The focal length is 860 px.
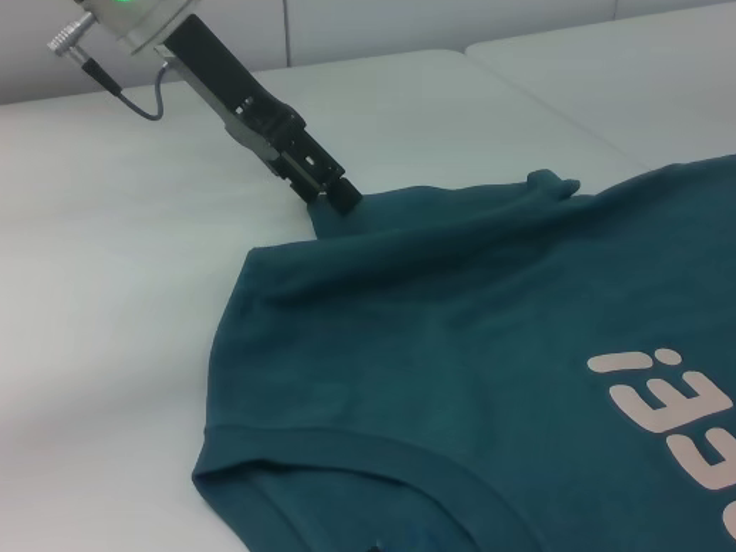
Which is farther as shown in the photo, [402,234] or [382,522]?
[402,234]

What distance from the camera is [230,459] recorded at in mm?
397

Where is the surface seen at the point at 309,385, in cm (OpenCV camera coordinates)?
(-3.0, 5.6, 44.5)

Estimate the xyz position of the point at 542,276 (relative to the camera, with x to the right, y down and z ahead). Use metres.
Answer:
(0.107, 0.000, 0.529)

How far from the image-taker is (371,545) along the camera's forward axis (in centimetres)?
35.8

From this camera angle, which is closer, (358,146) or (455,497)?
(455,497)

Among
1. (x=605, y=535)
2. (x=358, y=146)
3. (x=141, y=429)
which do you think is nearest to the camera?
(x=605, y=535)

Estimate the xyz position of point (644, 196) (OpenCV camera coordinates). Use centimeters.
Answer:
(19.6, -5.7, 60.9)

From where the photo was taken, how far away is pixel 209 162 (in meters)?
0.672

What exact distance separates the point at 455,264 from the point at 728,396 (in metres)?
0.177

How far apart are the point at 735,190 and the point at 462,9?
41.8cm

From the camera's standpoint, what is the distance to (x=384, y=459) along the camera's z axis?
400 millimetres

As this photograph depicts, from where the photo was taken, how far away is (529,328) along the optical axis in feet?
1.590

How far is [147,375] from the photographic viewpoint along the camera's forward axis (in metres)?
0.455

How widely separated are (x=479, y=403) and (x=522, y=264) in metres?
0.135

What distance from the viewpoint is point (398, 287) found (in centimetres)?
51.9

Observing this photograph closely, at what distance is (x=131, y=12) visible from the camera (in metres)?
0.463

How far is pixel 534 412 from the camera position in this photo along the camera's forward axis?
427 millimetres

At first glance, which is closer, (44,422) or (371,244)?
(44,422)

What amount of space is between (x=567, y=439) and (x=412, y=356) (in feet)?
0.311

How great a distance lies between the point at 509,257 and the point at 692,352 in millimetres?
128

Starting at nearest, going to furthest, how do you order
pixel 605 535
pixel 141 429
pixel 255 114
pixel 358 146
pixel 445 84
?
pixel 605 535 → pixel 141 429 → pixel 255 114 → pixel 358 146 → pixel 445 84

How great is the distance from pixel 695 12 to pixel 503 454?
79.0 cm
